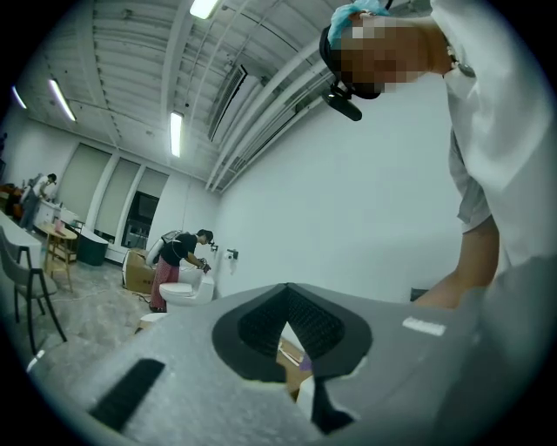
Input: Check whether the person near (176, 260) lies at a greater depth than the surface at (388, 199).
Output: yep
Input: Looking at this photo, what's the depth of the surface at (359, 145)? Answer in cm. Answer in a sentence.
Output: The z-distance from the camera to the surface at (359, 145) is 64.9 cm.
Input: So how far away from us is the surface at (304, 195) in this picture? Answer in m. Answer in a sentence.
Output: The depth of the surface at (304, 195) is 0.911 m.
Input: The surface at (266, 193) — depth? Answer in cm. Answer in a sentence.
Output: From the viewpoint of this photo, the surface at (266, 193) is 137.4 cm away.
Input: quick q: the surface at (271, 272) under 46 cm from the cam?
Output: nope
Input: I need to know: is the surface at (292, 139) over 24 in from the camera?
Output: yep
